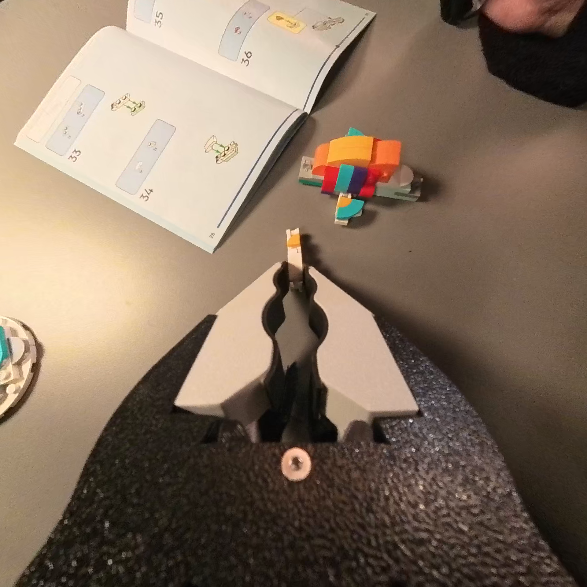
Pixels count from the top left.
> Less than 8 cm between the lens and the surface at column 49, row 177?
No
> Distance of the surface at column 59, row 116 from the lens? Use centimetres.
17.8 cm
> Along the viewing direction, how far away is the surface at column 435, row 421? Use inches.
2.4 in
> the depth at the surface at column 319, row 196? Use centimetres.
16.8 cm
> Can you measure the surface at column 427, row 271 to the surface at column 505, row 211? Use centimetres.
7.1 cm
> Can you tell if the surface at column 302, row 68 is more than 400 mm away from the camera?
No
